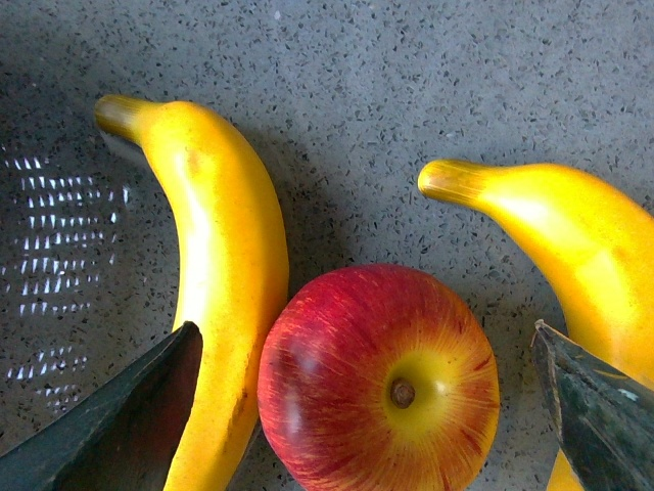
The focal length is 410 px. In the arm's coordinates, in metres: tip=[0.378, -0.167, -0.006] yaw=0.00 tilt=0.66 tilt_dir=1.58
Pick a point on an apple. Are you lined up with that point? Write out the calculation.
Apple: pixel (378, 380)
Where the gripper would land if it went straight down: (361, 336)
Gap right in the image ≈ 0.005 m
Gap up in the image ≈ -0.011 m
Image right, in the arm's axes = (cos(yaw), sin(yaw)) = (cos(0.00), sin(0.00)) = (1.000, 0.000)
Image up, in the arm's axes = (-sin(yaw), cos(yaw)) = (0.000, 1.000)
Move = gap right × image right + gap up × image up = 0.005 × (1.000, 0.000) + (-0.011) × (0.000, 1.000) = (0.005, -0.011) m
Goal = tip + move = (0.378, -0.167) + (0.005, -0.011) = (0.383, -0.178) m
Length of the move = √(0.005² + (-0.011)²) = 0.012 m
Lined up (within 0.02 m)? 0.012 < 0.02, so yes
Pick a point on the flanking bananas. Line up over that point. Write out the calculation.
Flanking bananas: pixel (220, 257)
Where the gripper would land if it went straight down: (361, 336)
Gap right in the image ≈ -0.046 m
Gap up in the image ≈ 0.024 m
Image right, in the arm's axes = (cos(yaw), sin(yaw)) = (cos(0.00), sin(0.00)) = (1.000, 0.000)
Image up, in the arm's axes = (-sin(yaw), cos(yaw)) = (0.000, 1.000)
Move = gap right × image right + gap up × image up = -0.046 × (1.000, 0.000) + 0.024 × (0.000, 1.000) = (-0.046, 0.024) m
Goal = tip + move = (0.378, -0.167) + (-0.046, 0.024) = (0.332, -0.143) m
Length of the move = √((-0.046)² + 0.024²) = 0.052 m
Lined up before the move (within 0.02 m)? 0.052 ≥ 0.02, so no
